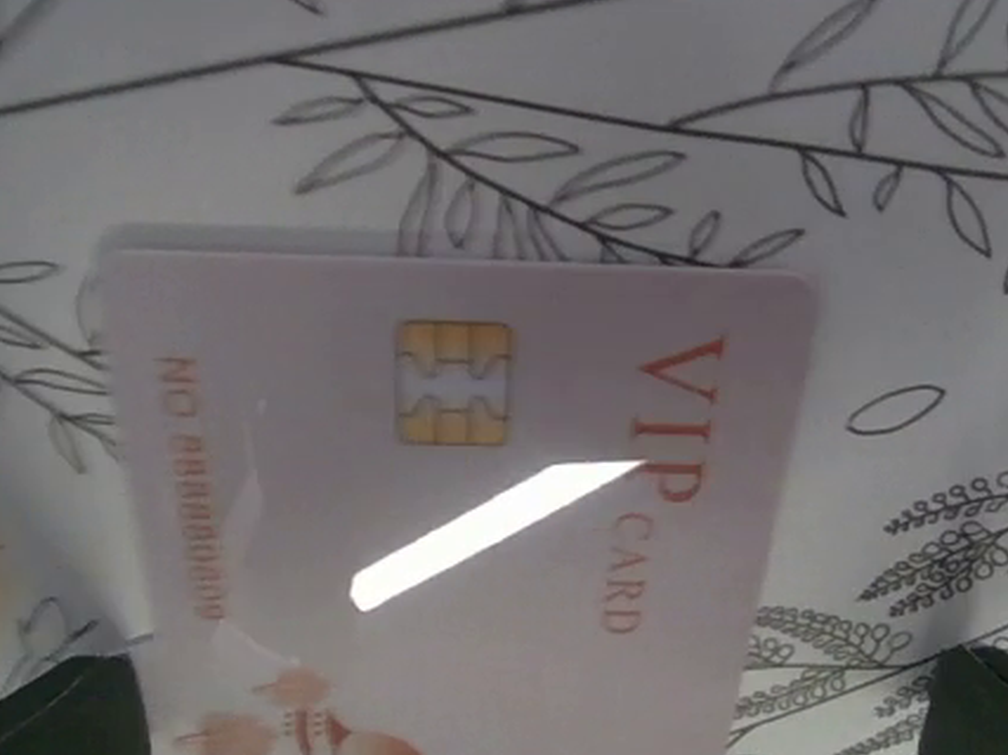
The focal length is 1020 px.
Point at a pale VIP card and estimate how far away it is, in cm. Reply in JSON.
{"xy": [442, 718], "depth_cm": 9.9}
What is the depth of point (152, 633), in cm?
9.3
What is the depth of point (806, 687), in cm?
9.8
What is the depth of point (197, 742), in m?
0.100
